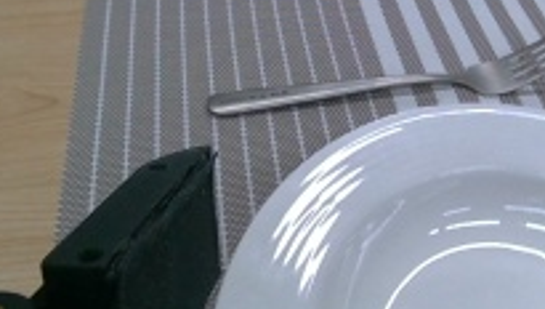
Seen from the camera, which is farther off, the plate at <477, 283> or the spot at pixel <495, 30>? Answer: the spot at pixel <495, 30>
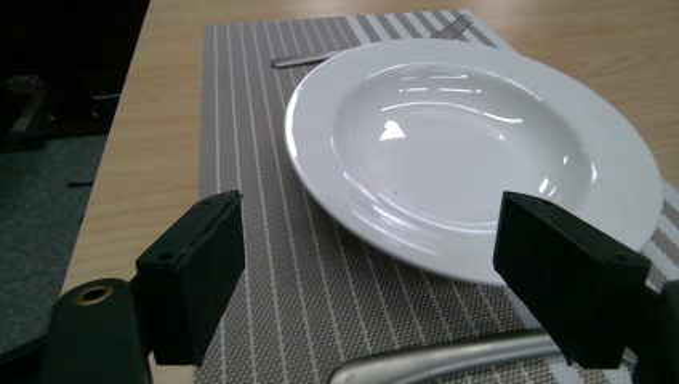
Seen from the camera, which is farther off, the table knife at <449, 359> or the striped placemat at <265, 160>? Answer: the striped placemat
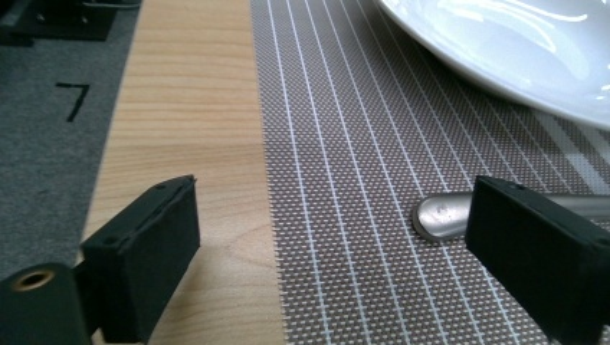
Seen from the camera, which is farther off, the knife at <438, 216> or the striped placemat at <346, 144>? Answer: the striped placemat
